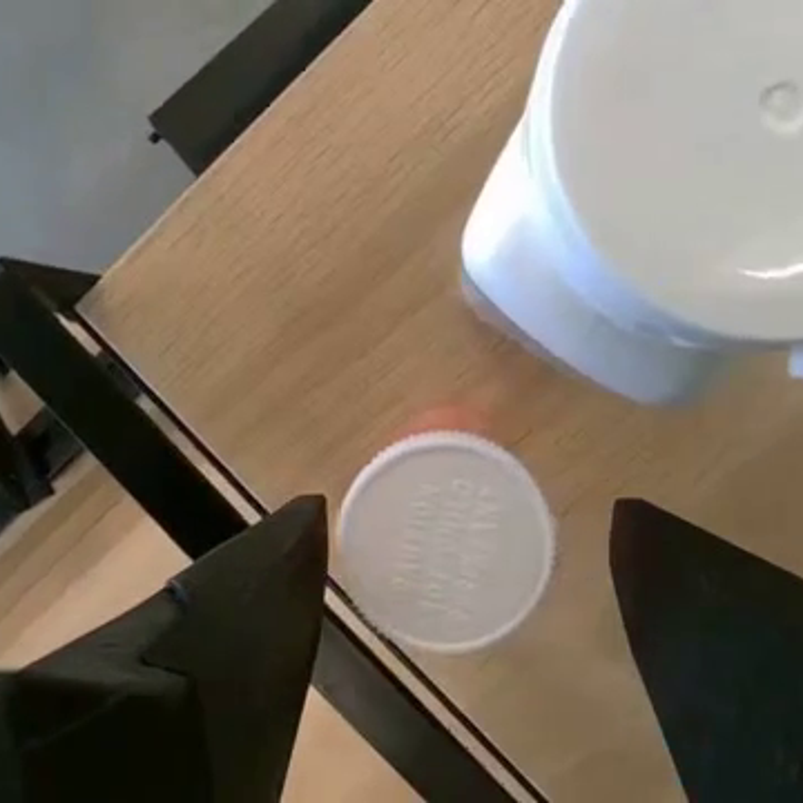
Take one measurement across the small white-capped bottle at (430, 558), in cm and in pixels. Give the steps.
Actual size ≈ 2.9 cm
Edges: (368, 620), (523, 466)
Size in the image = sqrt((523 - 368)^2 + (620 - 466)^2) = 218 px
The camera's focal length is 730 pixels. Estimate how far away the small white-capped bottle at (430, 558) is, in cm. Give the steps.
Distance from the camera = focal length * actual size / size in the image = 730 * 2.9 / 218 = 9.7 cm
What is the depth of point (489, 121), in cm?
13.9
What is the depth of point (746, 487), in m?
0.145
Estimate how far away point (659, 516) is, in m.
0.097
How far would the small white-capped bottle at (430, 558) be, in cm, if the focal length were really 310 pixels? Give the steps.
Distance from the camera = focal length * actual size / size in the image = 310 * 2.9 / 218 = 4.1 cm
